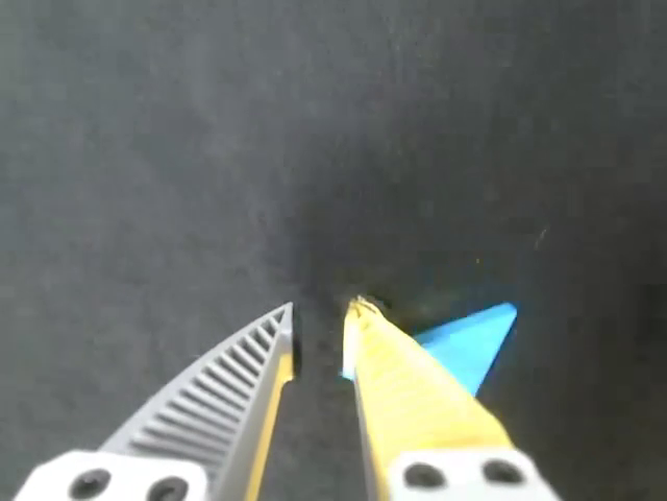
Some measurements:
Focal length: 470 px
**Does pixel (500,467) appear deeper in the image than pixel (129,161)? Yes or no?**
no

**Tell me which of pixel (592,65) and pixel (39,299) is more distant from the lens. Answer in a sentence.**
It's pixel (39,299).

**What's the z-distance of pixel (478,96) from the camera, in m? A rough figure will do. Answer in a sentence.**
I'd say 0.11 m.

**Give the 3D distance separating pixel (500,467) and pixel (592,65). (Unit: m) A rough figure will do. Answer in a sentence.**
It comes to 0.09 m.

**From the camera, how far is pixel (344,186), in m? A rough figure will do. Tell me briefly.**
Somewhere near 0.12 m.

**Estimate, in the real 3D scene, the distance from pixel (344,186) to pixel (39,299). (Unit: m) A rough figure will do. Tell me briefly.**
0.09 m or so.

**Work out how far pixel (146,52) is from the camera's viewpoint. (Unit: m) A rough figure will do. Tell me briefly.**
Approximately 0.11 m.

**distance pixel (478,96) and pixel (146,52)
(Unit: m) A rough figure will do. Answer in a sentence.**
It comes to 0.08 m.

